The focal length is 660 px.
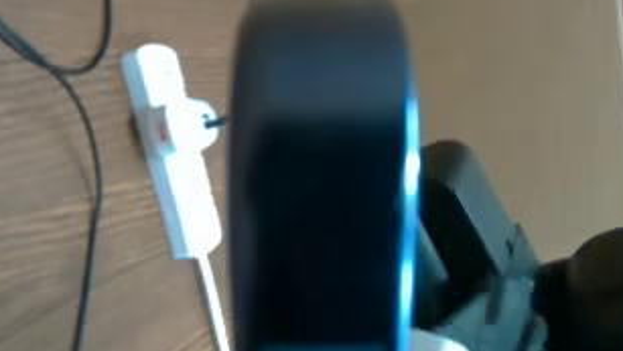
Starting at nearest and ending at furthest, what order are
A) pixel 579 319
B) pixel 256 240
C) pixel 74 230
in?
pixel 256 240
pixel 579 319
pixel 74 230

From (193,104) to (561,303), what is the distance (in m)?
0.44

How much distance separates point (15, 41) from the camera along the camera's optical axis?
52.8 cm

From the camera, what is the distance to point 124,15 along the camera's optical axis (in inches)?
25.49

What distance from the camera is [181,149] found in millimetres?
613

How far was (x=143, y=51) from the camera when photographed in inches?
24.74

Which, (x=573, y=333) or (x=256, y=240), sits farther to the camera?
(x=573, y=333)

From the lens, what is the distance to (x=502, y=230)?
26.2 cm

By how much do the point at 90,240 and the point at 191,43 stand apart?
27.2cm

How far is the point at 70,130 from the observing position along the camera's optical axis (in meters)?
0.56

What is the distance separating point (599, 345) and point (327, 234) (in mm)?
214

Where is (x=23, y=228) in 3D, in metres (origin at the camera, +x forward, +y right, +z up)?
(0.503, -0.219, -0.041)

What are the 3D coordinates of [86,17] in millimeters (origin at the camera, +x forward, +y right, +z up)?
(603, -199, 139)

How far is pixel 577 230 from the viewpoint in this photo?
879 mm

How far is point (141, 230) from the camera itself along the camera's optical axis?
0.62 metres

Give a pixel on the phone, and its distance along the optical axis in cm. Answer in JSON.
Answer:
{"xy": [323, 236], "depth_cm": 4.8}

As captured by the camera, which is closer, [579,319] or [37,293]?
[579,319]

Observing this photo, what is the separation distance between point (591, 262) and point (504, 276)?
0.04 metres
